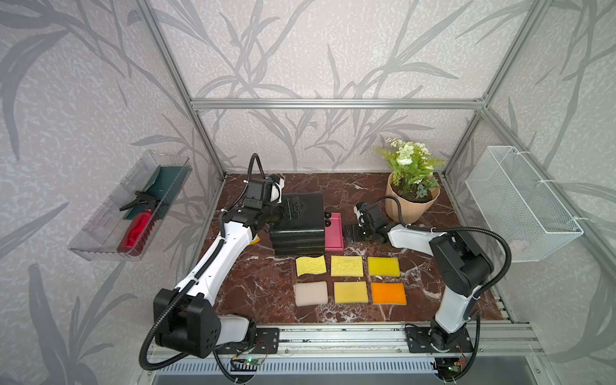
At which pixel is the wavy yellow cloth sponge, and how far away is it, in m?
(304, 265), 0.894 m
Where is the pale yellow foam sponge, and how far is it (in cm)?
(345, 292), 83.3 cm
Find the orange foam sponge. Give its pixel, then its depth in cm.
(383, 293), 84.2 cm
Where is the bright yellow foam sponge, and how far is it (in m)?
(389, 267), 0.901 m
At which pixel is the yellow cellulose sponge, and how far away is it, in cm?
(340, 266), 90.1 cm
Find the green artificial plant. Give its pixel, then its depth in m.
(407, 161), 0.852 m
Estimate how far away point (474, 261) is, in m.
0.509
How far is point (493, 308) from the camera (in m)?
0.817
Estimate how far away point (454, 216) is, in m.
1.064
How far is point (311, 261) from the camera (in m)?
0.902
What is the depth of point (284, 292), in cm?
85.1
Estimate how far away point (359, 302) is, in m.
0.823
